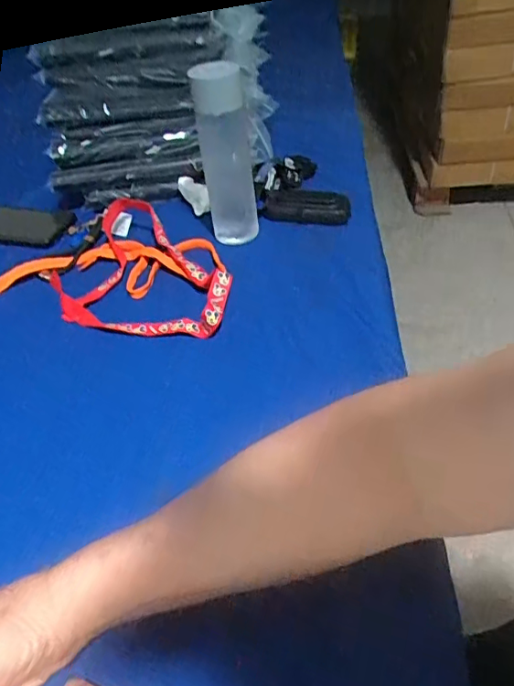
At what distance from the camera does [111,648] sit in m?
0.337

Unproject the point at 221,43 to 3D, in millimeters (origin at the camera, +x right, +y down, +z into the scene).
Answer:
(-47, -401, 711)

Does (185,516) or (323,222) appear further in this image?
(323,222)

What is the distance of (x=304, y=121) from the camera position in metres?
0.922

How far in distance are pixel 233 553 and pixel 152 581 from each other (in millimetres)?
48

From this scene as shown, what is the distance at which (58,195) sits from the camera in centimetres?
74.2

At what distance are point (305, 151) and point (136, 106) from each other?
374mm

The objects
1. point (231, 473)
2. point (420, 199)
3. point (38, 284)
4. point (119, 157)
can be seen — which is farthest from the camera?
point (420, 199)

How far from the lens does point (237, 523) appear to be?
30.3 cm

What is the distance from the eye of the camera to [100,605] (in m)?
0.296

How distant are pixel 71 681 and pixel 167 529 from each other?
0.122m

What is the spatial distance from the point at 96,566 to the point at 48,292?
1.335 feet

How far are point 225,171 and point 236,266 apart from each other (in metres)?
0.116

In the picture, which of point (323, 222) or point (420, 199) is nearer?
point (323, 222)

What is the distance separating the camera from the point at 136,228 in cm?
70.9

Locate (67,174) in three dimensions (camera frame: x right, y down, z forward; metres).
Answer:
(-0.263, -0.234, 0.736)

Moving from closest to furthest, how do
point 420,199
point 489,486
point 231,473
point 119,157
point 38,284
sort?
point 489,486, point 231,473, point 38,284, point 119,157, point 420,199

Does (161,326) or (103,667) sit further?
(161,326)

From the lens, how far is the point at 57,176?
73.3cm

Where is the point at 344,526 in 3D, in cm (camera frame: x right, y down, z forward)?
(4.9, 10.3, 29.9)

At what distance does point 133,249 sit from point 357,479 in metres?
0.479

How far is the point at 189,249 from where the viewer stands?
2.196ft

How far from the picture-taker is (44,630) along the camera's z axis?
286 millimetres
